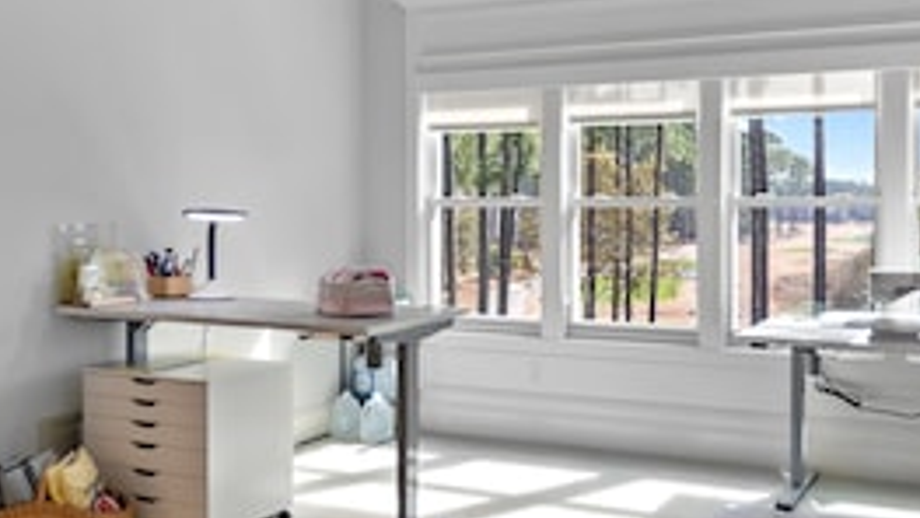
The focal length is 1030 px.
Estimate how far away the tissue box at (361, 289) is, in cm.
375.4
